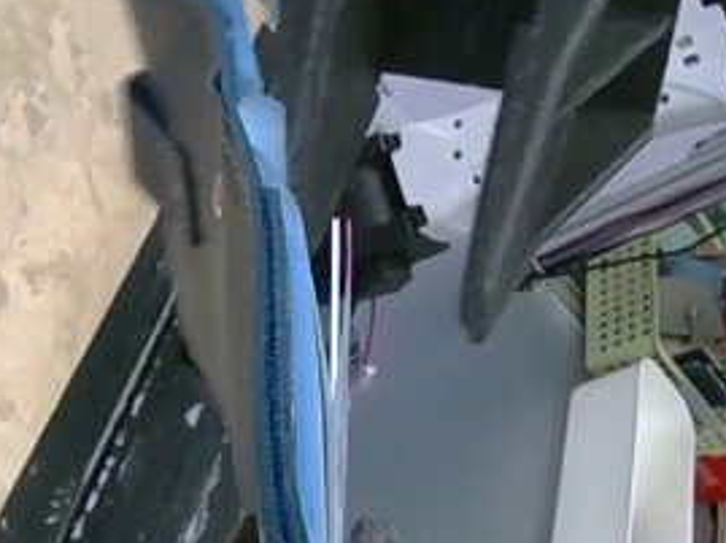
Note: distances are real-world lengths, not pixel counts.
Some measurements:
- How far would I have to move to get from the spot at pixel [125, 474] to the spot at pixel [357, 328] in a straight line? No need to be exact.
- approximately 25 cm
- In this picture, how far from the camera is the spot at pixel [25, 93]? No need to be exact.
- approximately 63 cm
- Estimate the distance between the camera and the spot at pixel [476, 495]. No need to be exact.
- approximately 82 cm
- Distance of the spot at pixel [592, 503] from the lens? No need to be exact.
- approximately 87 cm
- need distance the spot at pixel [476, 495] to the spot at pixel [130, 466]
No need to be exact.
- approximately 33 cm
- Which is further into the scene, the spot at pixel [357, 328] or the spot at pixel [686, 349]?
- the spot at pixel [686, 349]
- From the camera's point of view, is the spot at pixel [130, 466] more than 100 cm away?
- no
